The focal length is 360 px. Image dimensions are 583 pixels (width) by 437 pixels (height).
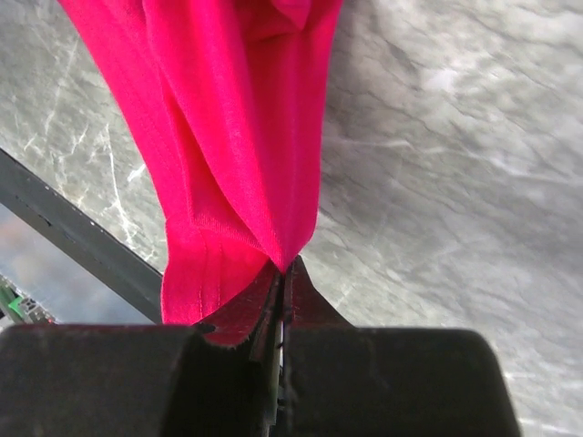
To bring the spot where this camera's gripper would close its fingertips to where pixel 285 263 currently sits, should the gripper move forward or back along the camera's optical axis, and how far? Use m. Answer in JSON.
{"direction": "back", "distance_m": 0.019}

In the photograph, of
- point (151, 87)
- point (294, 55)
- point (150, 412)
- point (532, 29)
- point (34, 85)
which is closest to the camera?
point (150, 412)

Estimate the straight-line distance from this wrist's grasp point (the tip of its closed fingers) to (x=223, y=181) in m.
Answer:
0.043

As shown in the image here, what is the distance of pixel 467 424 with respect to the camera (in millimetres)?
29

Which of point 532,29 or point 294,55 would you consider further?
point 294,55

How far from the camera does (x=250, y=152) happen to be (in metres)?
0.140

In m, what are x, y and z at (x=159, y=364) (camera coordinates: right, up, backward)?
(-0.012, -0.013, -0.032)

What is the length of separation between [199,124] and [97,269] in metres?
0.362

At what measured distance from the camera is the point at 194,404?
0.037m

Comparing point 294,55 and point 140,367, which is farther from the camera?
point 294,55

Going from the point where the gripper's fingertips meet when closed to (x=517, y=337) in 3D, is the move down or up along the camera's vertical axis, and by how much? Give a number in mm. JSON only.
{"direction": "down", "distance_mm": 45}

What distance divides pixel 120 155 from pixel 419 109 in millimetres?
223

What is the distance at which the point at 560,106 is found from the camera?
121mm

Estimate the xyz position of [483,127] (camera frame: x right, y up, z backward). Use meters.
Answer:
(0.071, 0.034, -0.137)

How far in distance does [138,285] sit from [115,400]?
40.5 cm

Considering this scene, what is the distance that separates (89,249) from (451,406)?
454 mm

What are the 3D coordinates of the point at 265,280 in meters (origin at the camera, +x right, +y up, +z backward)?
(-0.010, -0.020, -0.111)

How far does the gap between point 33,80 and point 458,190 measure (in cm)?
31.0

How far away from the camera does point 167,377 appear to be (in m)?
0.031

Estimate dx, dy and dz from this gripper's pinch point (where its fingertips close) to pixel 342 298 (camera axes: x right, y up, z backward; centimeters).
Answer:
(3.4, -3.6, -9.0)

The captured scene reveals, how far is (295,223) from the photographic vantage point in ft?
0.478

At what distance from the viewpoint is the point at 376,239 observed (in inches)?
7.69

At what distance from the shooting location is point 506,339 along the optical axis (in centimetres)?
19.1

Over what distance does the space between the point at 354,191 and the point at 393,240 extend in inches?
1.34

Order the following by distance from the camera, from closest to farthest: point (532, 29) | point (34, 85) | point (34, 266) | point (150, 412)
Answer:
point (150, 412)
point (532, 29)
point (34, 85)
point (34, 266)

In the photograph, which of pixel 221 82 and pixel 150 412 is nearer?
pixel 150 412

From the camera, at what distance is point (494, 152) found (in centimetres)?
14.0
